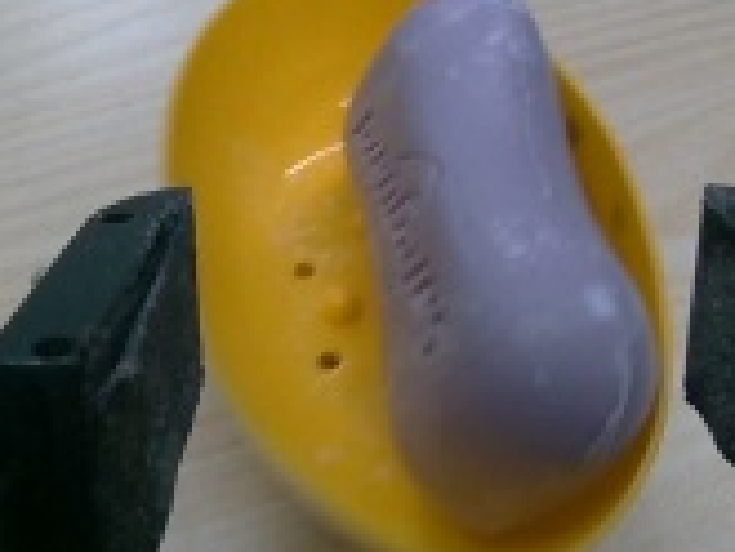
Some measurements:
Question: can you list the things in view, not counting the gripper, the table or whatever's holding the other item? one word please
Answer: soap

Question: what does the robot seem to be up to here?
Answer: it seems to be picking up a bar of soap from a dish or placing it there.

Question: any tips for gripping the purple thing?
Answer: grip gently, it may be slippery

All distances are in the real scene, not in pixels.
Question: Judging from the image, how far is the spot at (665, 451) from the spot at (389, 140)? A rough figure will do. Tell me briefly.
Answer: My estimate is 90 mm.

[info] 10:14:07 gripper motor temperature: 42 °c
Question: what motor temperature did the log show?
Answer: 42 °c

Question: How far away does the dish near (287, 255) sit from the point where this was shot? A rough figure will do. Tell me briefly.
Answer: It's about 186 mm away.

